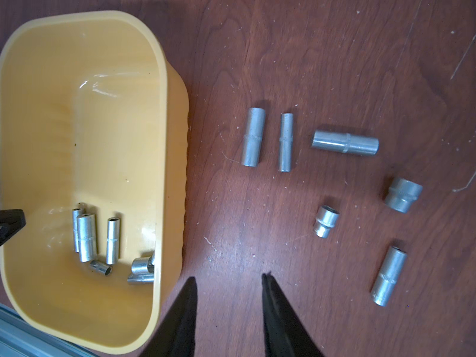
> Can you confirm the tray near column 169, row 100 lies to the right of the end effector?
No
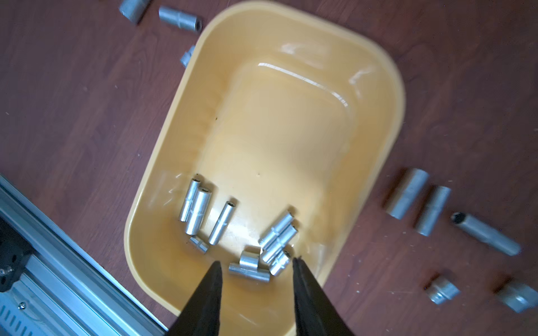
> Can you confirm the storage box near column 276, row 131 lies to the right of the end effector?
Yes
